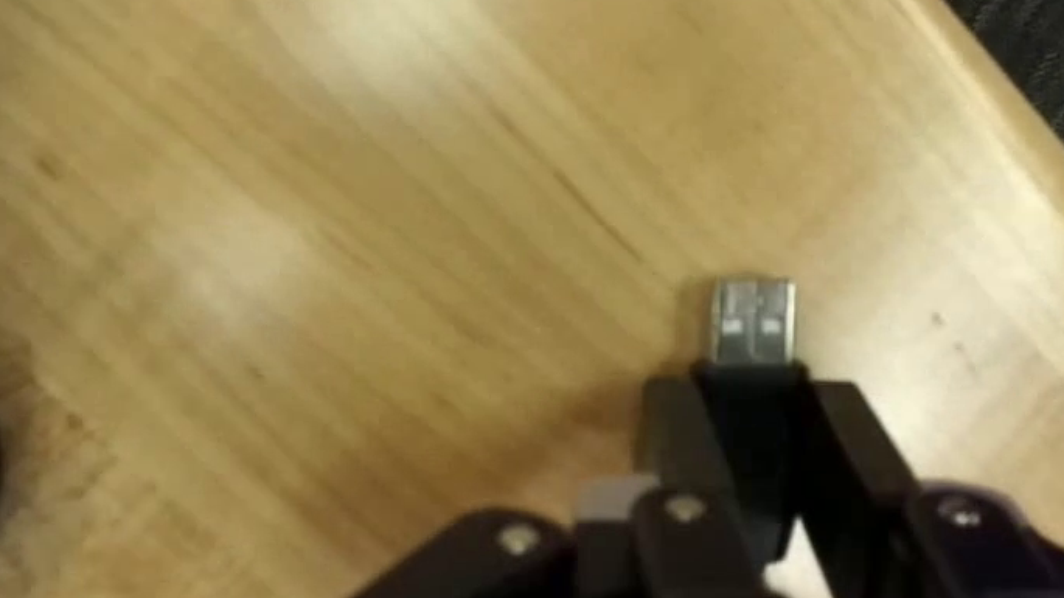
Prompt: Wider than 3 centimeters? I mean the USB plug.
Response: No

